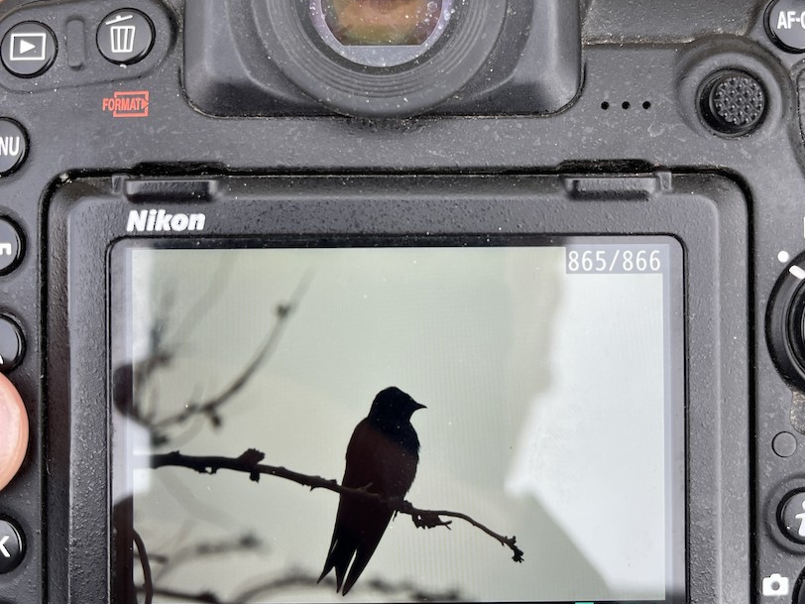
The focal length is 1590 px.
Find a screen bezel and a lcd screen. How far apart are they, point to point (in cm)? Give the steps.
Screen bezel: pixel (420, 217), depth ≈ 19.0 cm
Lcd screen: pixel (400, 456), depth ≈ 19.0 cm
Gap in the image plane ≈ 2.9 cm
Depth gap = 19.0 − 19.0 = 0.0 cm
Total distance = √(gap in the image plane² + depth gap²) = √(2.9² + 0.0²) = 2.9 cm
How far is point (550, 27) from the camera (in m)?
0.187
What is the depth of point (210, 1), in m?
0.187
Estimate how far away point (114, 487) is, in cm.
19.0
